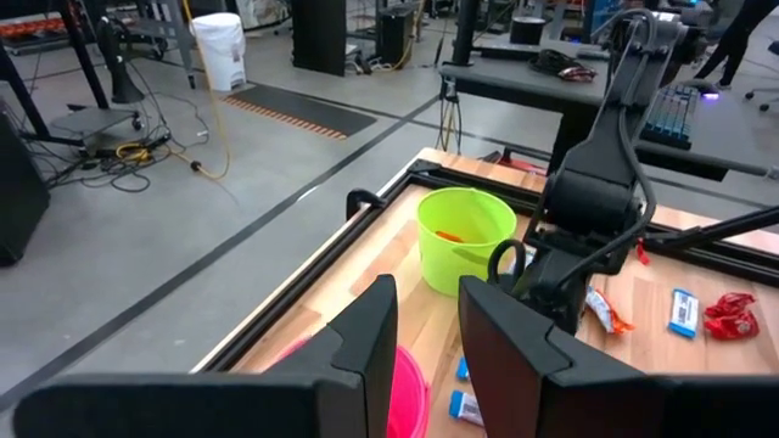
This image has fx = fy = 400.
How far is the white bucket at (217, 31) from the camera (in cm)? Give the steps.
Physical span ~ 39.9 cm
Opposite edges: (202, 56), (244, 46)
Span in pixels = sqrt((244 - 202)**2 + (56 - 46)**2) = 43 px
Depth = focal length * physical span / span in pixels = 400 * 39.9 / 43 = 371.2 cm
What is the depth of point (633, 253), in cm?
69.4
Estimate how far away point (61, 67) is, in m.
4.014
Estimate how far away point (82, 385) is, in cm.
3.5
